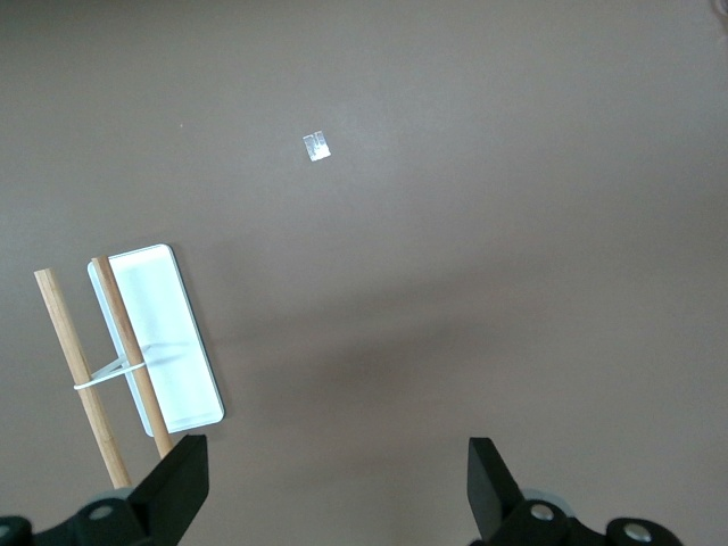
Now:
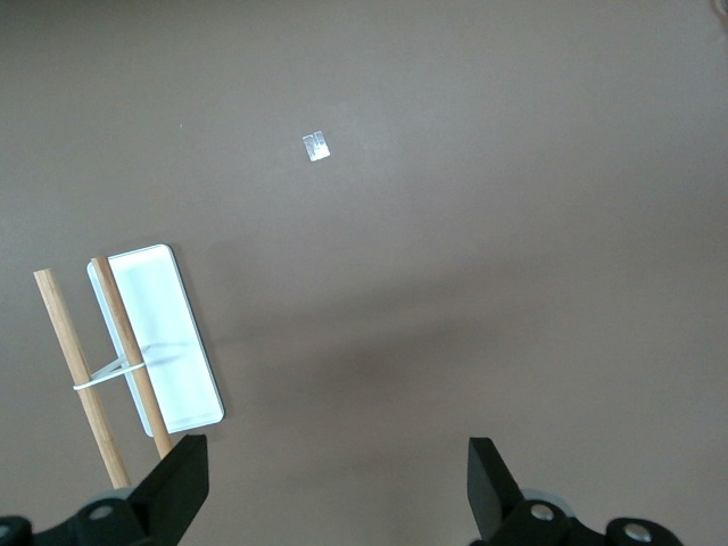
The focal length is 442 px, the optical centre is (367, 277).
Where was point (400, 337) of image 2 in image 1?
[401, 336]
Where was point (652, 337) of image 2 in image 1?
[652, 336]
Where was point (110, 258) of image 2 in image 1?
[111, 258]
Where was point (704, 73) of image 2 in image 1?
[704, 73]
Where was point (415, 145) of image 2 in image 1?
[416, 144]
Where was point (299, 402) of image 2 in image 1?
[300, 401]
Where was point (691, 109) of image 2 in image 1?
[691, 109]
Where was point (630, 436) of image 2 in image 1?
[631, 435]
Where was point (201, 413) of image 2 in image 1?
[202, 413]
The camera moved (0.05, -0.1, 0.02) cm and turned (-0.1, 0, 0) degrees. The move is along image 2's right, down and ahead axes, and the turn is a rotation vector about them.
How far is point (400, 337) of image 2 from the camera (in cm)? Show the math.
Same point in image 1: (401, 336)
Lens distortion: small
Corrected for the turn = (401, 336) rotated by (0.1, 0, 0) degrees = (401, 335)
Shift in y = 335 - 337 = -2 px, too small to triangulate
Depth by eye: about 56.5 cm
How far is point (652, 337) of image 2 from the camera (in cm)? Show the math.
Same point in image 1: (652, 336)
Lens distortion: small
Corrected for the turn = (652, 336) rotated by (0.1, 0, 0) degrees = (652, 335)
Shift in y = 335 - 337 = -2 px, too small to triangulate
Depth by eye: about 56.8 cm
